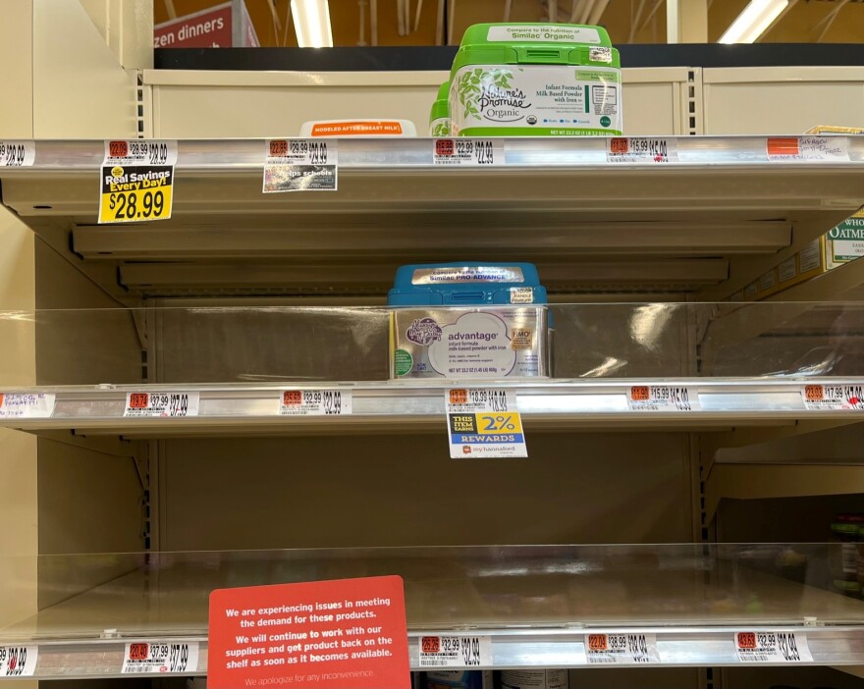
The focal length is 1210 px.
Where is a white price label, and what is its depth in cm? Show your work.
Pixel: (807, 148)
Endpoints: (766, 148), (848, 148)
Apparent span = 848 - 766 = 82 px
Actual span ≈ 8.1 cm
Distance = focal length * actual span / apparent span = 1210 * 8.1 / 82 = 119.5 cm
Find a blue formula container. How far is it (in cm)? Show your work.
Pixel: (468, 321)
Endpoints: (390, 321), (547, 323)
Apparent span = sqrt((547 - 390)^2 + (323 - 321)^2) = 157 px
Actual span ≈ 15.7 cm
Distance = focal length * actual span / apparent span = 1210 * 15.7 / 157 = 121.0 cm
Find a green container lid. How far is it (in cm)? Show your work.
Pixel: (536, 45)
Endpoints: (459, 45), (617, 51)
Apparent span = sqrt((617 - 459)^2 + (51 - 45)^2) = 158 px
Actual span ≈ 15.9 cm
Distance = focal length * actual span / apparent span = 1210 * 15.9 / 158 = 121.8 cm
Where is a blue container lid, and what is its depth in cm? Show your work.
Pixel: (467, 285)
Endpoints: (395, 285), (540, 285)
Apparent span = 540 - 395 = 145 px
Actual span ≈ 14.9 cm
Distance = focal length * actual span / apparent span = 1210 * 14.9 / 145 = 124.3 cm
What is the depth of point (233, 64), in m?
1.619
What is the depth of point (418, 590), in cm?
129.5
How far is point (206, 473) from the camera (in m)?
1.601
